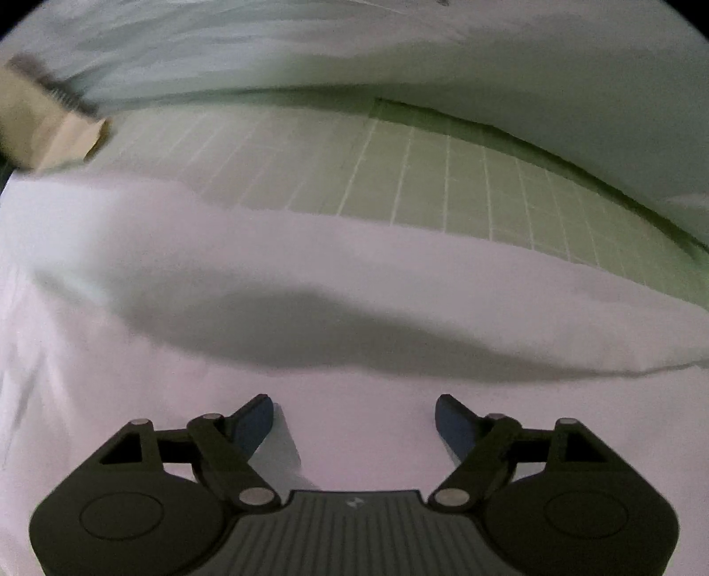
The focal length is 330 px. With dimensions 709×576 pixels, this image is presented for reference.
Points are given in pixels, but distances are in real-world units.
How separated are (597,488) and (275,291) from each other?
0.167 m

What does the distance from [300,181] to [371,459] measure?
0.667ft

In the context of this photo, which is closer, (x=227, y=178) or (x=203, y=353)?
(x=203, y=353)

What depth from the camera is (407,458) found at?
5.41 inches

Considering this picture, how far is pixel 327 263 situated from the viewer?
7.33 inches

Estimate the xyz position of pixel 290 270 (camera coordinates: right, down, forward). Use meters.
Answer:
(-0.036, -0.029, 0.183)

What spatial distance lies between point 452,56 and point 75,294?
1.220ft

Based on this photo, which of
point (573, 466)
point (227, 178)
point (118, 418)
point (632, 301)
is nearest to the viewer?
point (573, 466)

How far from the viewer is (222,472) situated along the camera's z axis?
68 millimetres

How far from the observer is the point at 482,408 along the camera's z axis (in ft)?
0.490

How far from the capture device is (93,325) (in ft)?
0.564

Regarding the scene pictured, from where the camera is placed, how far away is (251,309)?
6.88 inches

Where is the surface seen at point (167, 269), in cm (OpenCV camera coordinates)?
(-12.1, -3.4, 18.9)

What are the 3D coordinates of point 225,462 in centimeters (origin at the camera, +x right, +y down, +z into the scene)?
(-3.2, 3.5, 7.2)

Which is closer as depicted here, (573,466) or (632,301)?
(573,466)

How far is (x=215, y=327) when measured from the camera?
172mm

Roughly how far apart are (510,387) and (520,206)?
0.581ft

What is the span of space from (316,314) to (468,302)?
0.267 feet

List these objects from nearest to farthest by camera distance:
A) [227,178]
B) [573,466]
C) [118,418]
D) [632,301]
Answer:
[573,466], [118,418], [632,301], [227,178]

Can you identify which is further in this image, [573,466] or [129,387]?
[129,387]

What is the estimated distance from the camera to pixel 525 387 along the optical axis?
15.3cm

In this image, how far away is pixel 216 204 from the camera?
22.6 cm

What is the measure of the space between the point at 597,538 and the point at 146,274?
247mm
